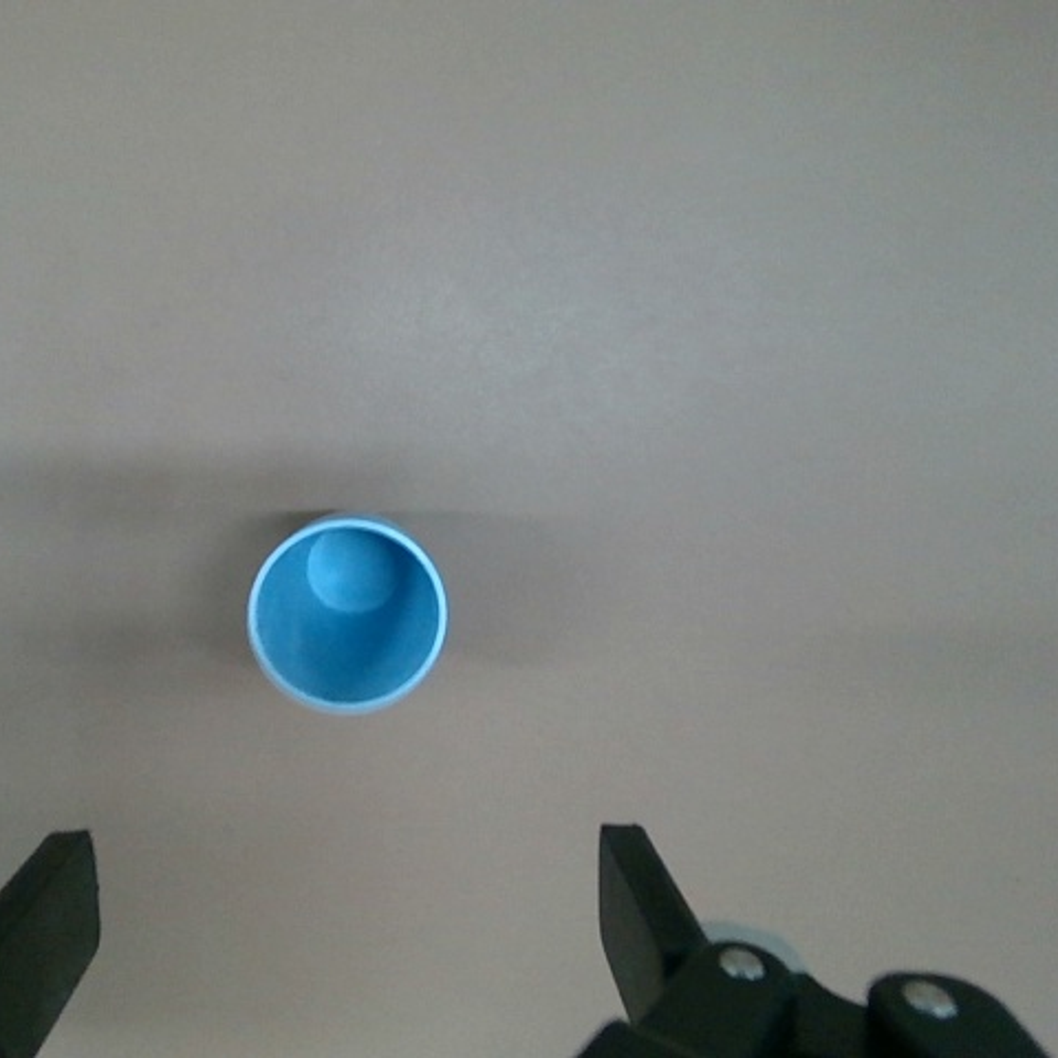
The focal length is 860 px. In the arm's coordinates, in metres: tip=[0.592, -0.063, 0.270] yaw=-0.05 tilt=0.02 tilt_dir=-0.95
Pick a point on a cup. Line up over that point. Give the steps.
Cup: pixel (349, 620)
Going straight down, the gripper lands at: (370, 583)
Gap right in the picture: about -0.010 m
Gap up in the picture: about -0.018 m
Picture right, in the arm's axes = (cos(yaw), sin(yaw)) = (cos(-0.05), sin(-0.05)) = (0.999, -0.050)
Picture up, in the arm's axes = (-sin(yaw), cos(yaw)) = (0.050, 0.999)
Move = gap right * picture right + gap up * picture up = -0.010 * (0.999, -0.050) + (-0.018) * (0.050, 0.999) = (-0.011, -0.017) m
Target = tip + move = (0.592, -0.063) + (-0.011, -0.017) = (0.581, -0.080) m
Length of the move = sqrt((-0.011)^2 + (-0.017)^2) = 0.02025 m
Lined up to begin with (within 0.02 m)? 0.02025 >= 0.02, so no
